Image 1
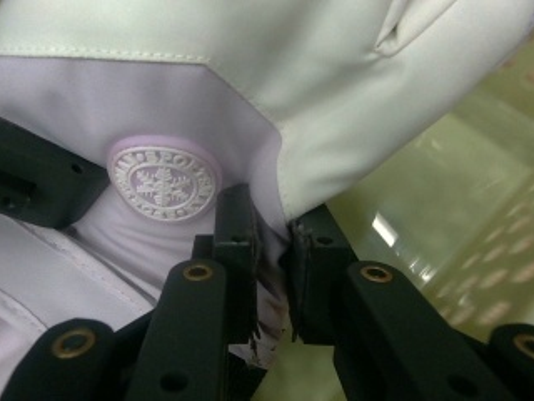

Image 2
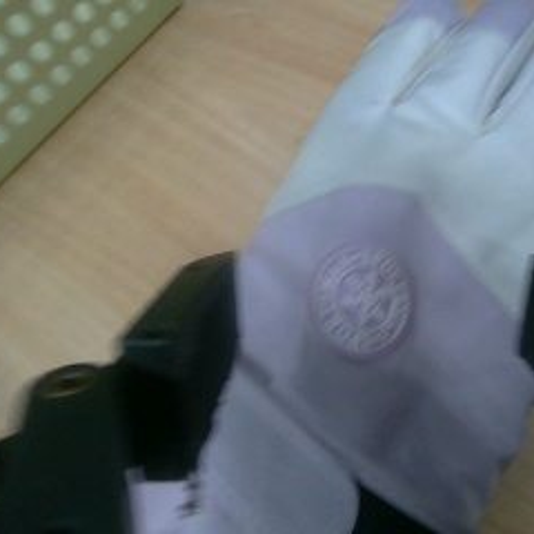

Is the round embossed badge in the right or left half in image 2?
Right.
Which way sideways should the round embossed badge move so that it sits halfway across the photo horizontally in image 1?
Right.
